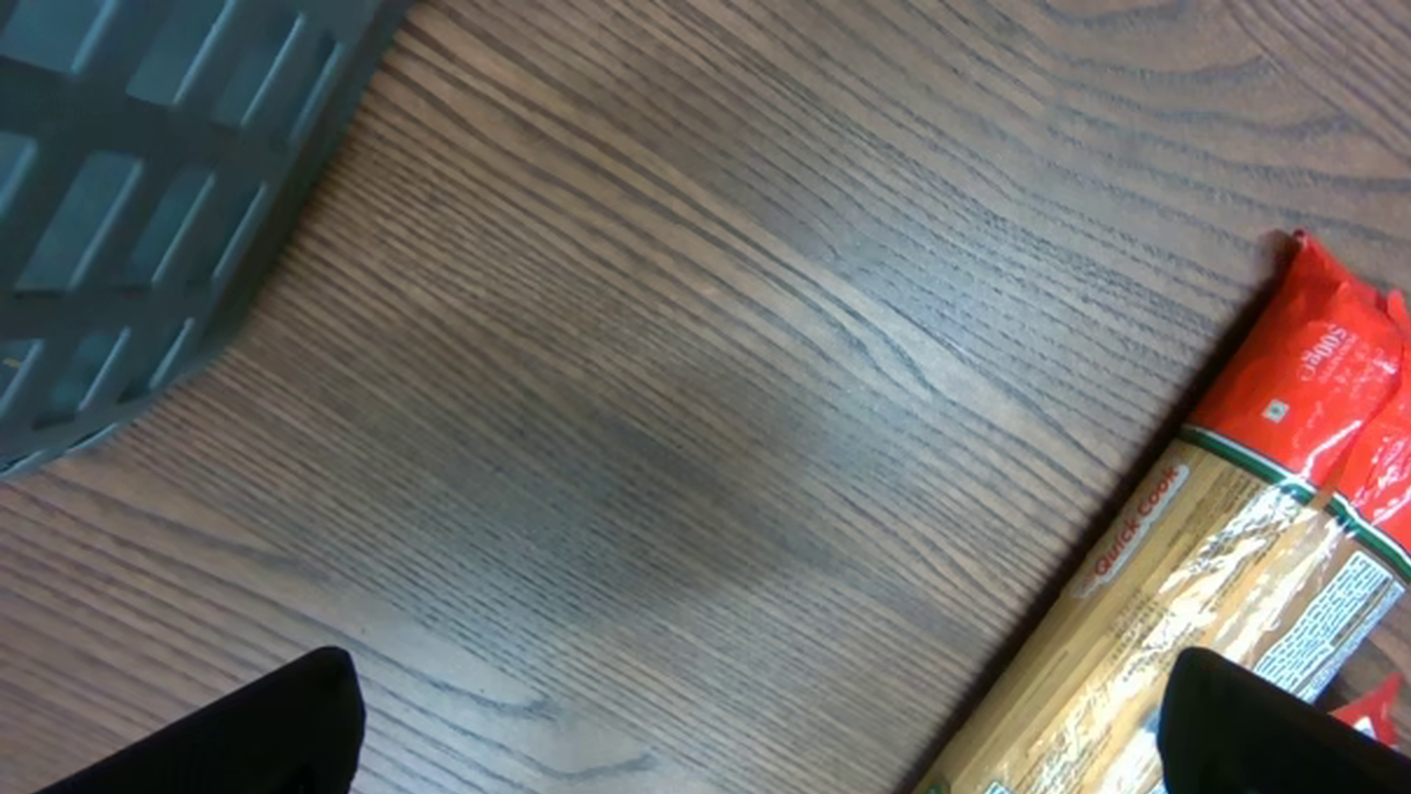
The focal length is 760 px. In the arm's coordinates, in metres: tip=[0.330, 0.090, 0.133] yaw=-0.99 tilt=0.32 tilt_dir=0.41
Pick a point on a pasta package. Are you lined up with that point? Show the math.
Pasta package: pixel (1279, 528)
Where the gripper would land: (722, 470)
Offset right in the picture: about 0.162 m
Offset up in the picture: about -0.013 m
Picture right, in the arm's axes = (cos(yaw), sin(yaw)) = (cos(-0.99), sin(-0.99)) = (0.549, -0.836)
Picture up, in the arm's axes = (-sin(yaw), cos(yaw)) = (0.836, 0.549)
Move = offset right * picture right + offset up * picture up = 0.162 * (0.549, -0.836) + (-0.013) * (0.836, 0.549) = (0.078, -0.143) m
Target = tip + move = (0.330, 0.090) + (0.078, -0.143) = (0.408, -0.053) m
Distance to move = sqrt(0.078^2 + (-0.143)^2) = 0.163 m
Lined up (within 0.02 m)? 0.163 >= 0.02, so no
